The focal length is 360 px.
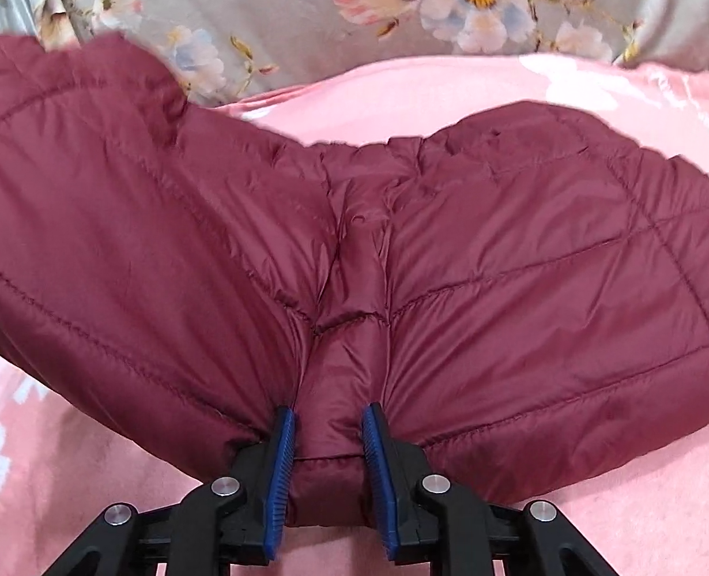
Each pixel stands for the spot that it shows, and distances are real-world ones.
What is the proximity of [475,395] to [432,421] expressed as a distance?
17 mm

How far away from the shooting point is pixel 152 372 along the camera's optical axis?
85 millimetres

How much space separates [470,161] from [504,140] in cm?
3.6

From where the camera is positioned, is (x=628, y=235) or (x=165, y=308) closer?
(x=165, y=308)

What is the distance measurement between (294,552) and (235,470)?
0.066 m

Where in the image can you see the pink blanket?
[613, 549]

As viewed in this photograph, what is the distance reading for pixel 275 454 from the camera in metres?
0.088

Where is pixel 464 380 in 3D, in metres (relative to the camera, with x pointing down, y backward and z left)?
(0.031, -0.116, -0.038)

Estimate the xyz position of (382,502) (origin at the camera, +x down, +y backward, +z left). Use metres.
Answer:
(0.050, -0.074, -0.007)

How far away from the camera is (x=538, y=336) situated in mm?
117

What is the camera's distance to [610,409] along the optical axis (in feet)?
0.300

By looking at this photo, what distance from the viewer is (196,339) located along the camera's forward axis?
0.334ft

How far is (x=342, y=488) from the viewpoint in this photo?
0.101 m

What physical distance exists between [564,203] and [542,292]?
65mm

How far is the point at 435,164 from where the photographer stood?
0.741ft

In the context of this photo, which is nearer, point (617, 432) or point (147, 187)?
point (617, 432)

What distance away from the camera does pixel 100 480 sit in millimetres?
158

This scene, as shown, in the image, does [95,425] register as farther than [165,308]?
Yes
